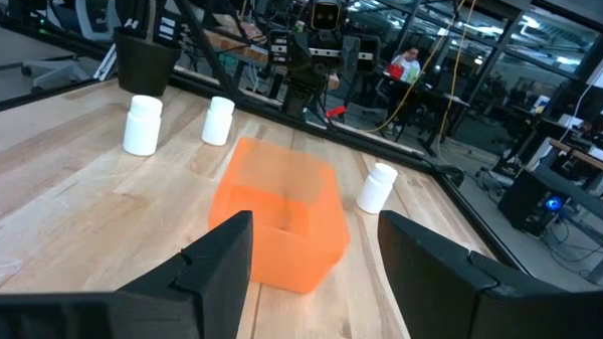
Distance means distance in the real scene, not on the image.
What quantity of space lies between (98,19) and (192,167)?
1.876 ft

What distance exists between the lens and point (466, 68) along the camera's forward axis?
153.49 inches

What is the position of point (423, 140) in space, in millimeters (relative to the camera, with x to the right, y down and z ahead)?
(1457, -348, 3937)

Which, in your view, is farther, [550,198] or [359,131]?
[550,198]

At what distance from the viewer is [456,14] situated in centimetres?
372.7

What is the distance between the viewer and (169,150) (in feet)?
1.502

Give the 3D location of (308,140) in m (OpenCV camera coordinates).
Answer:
(0.013, -0.062, 0.702)

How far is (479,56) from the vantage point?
3873 millimetres

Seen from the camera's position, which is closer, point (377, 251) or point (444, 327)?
point (444, 327)

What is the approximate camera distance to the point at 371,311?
1.044 ft

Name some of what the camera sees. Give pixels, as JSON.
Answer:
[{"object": "basket", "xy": [278, 224]}]

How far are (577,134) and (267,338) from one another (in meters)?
3.949

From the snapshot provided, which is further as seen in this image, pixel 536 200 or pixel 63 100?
pixel 536 200

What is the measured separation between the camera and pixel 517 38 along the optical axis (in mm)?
3955

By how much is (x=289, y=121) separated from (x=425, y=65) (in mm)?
3508

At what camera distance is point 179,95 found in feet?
2.219

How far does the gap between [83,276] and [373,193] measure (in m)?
0.371

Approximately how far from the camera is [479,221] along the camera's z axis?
59.1 cm
